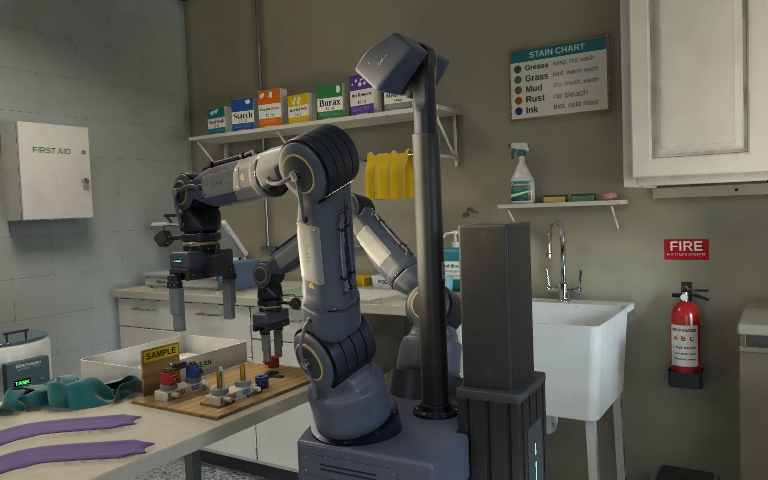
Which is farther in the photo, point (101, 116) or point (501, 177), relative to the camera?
point (101, 116)

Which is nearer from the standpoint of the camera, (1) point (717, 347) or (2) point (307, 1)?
(1) point (717, 347)

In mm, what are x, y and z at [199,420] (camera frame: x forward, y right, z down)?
(1355, -387, 379)

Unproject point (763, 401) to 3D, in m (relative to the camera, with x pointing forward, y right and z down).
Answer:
(2.006, 1.180, 0.502)

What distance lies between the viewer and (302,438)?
1128 millimetres

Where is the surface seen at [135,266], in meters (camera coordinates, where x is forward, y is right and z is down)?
(3.693, -1.423, 0.152)

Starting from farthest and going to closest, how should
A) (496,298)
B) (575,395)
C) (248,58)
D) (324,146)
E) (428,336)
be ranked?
(248,58), (575,395), (428,336), (496,298), (324,146)

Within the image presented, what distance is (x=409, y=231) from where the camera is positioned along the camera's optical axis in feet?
10.659

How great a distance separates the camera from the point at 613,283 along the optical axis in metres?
2.738

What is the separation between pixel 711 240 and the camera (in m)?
2.531

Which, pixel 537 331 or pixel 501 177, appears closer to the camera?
pixel 537 331

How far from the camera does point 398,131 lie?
324.7 cm

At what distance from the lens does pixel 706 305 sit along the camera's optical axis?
255.5 cm

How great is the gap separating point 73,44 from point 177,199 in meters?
2.771

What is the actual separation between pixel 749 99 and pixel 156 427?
1.857 m

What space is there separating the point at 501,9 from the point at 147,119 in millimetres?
2119

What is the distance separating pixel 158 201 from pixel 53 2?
3.850ft

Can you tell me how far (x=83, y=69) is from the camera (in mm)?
3426

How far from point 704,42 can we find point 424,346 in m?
1.437

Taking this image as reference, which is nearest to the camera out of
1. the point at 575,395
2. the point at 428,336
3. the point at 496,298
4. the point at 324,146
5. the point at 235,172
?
the point at 324,146

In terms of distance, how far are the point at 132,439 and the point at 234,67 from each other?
294.2 cm

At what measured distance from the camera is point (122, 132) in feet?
11.894

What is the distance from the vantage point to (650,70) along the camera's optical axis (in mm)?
2079
